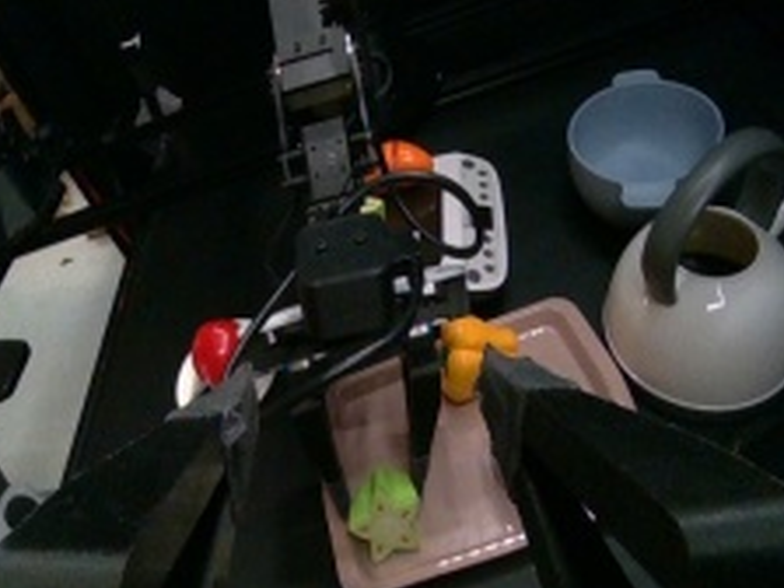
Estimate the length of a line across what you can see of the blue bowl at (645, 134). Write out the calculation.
Physical size ≈ 14.4 cm
Edges: (581, 195), (687, 89)
Size in the image = √((687 − 581)² + (195 − 89)²) = 150 px
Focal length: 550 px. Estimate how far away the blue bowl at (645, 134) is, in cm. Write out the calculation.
Depth = focal length × physical size / size in the image = 550 × 14.4 / 150 = 52.8 cm
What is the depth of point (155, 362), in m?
0.596
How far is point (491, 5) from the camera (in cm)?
79.6
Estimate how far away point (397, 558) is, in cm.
38.6
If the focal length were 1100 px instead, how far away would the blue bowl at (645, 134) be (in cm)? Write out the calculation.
Depth = focal length × physical size / size in the image = 1100 × 14.4 / 150 = 105.6 cm
